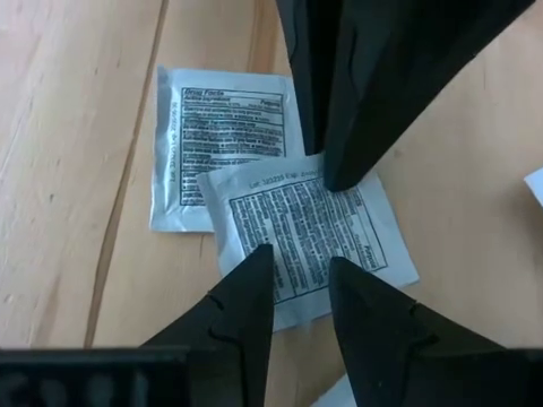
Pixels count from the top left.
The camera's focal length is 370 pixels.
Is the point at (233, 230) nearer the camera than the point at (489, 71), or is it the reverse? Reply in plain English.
Should be the point at (233, 230).
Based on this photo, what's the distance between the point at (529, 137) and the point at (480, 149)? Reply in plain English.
Best guess: 2.0 centimetres.
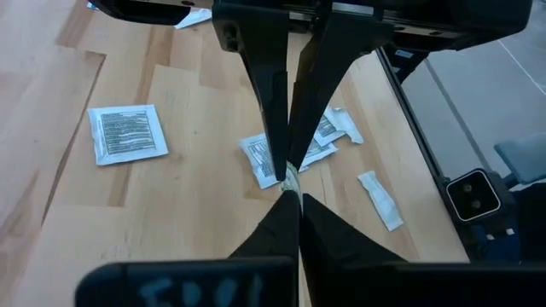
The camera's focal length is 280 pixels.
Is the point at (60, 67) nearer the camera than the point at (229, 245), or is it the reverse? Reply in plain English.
Should be the point at (229, 245).
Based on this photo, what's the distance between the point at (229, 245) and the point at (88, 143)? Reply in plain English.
Best guess: 13.2 centimetres.
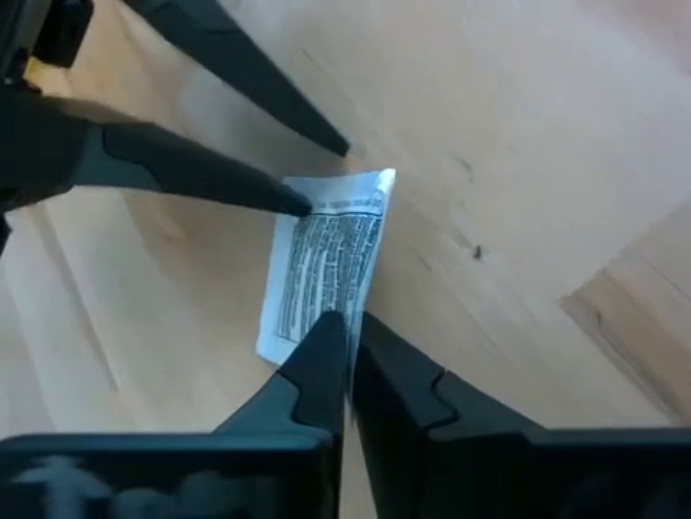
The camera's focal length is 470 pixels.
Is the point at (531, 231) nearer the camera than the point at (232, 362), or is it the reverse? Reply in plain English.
Should be the point at (531, 231).
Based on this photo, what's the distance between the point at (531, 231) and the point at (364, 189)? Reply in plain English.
Best guess: 3.7 centimetres.
